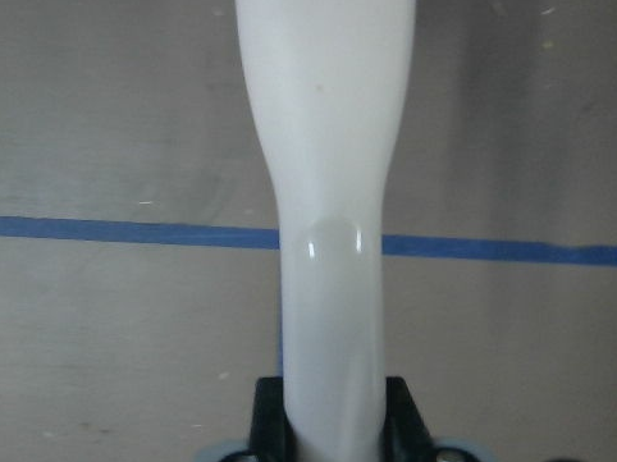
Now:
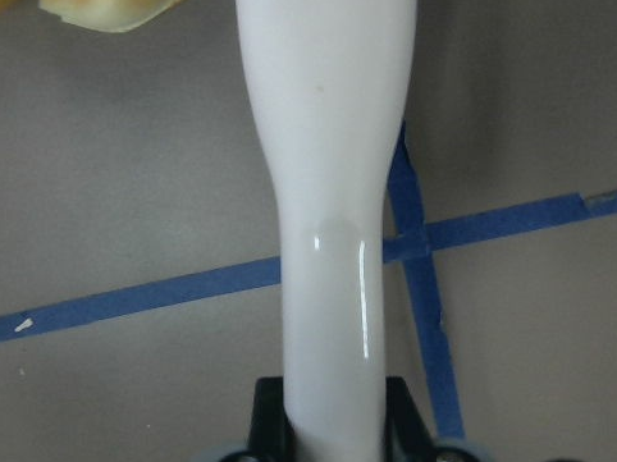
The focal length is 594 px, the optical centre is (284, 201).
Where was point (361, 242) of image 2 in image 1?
moved
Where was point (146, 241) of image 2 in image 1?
out of view
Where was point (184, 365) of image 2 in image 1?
out of view
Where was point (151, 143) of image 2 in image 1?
out of view
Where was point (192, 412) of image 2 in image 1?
out of view
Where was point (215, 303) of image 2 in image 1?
out of view
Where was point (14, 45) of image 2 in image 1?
out of view
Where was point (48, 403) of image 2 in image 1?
out of view
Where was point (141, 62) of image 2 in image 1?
out of view
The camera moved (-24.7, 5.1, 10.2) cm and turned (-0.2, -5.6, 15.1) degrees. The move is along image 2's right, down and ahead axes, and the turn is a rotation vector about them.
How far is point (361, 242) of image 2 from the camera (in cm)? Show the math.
In image 1: it moved, so can't triangulate
Depth ≈ 13.2 cm
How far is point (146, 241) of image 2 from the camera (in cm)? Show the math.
In image 1: out of view, so can't triangulate
Depth ≈ 20.3 cm
